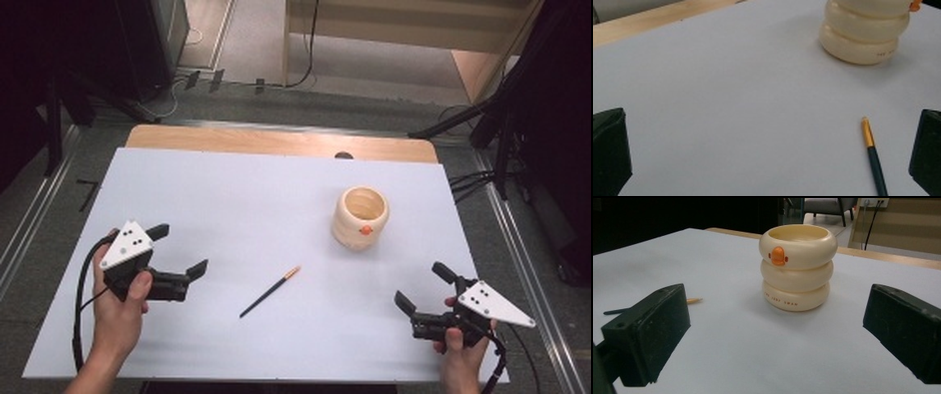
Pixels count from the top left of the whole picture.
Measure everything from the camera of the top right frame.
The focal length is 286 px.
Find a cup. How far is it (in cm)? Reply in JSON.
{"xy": [870, 12], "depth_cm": 31.9}
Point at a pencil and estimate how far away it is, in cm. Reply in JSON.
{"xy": [880, 188], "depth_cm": 23.7}
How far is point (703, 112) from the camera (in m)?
0.29
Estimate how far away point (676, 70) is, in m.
0.34
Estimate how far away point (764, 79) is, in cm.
34.0
